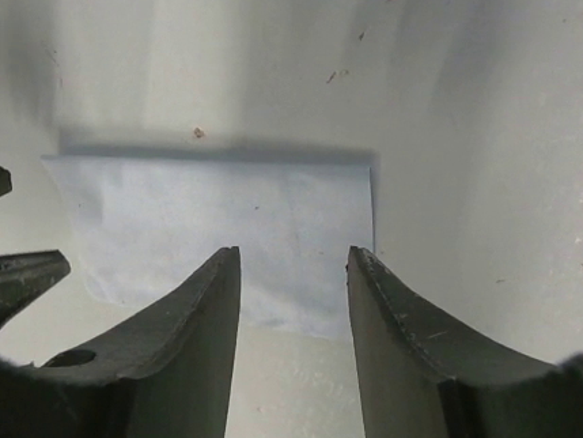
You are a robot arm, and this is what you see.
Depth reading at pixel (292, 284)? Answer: 8.3 inches
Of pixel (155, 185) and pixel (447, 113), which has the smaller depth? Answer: pixel (447, 113)
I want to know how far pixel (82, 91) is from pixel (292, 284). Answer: 4.5 inches
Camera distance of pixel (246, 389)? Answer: 9.5 inches
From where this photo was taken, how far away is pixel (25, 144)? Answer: 9.3 inches
